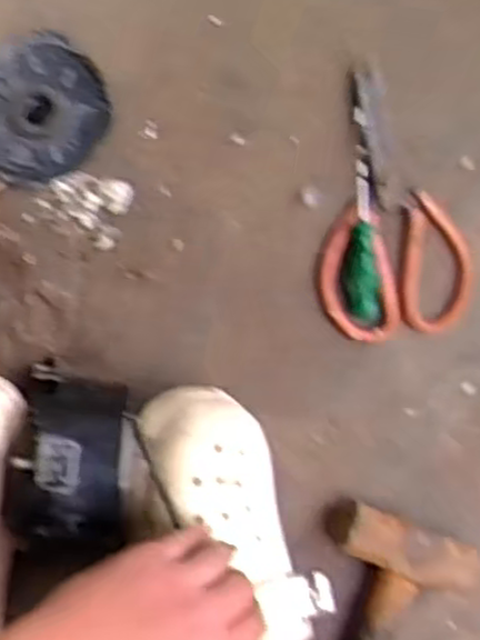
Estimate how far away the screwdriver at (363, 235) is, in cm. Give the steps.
Opposite edges: (355, 69), (363, 326)
Physical size across the line of sight ≈ 18.6 cm
Size in the image = √((363 - 355)² + (326 - 69)²) = 257 px
Focal length ≈ 800 px
Depth = focal length · physical size / size in the image = 800 · 18.6 / 257 = 57.9 cm
